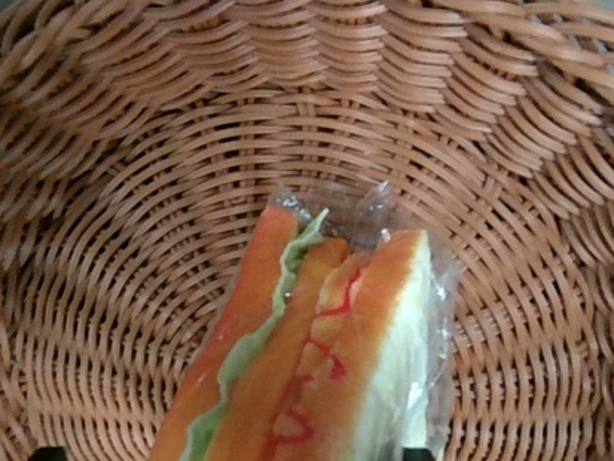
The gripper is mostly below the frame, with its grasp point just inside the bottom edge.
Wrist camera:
The arm's lateral step to align the jaws with the basket located at 101,207 is 5 cm left.
To line up with the sandwich located at 308,385, the gripper must shift right.
In the wrist camera image, the vertical offset of the basket located at 101,207 from the gripper's pointing line is 7 cm up.
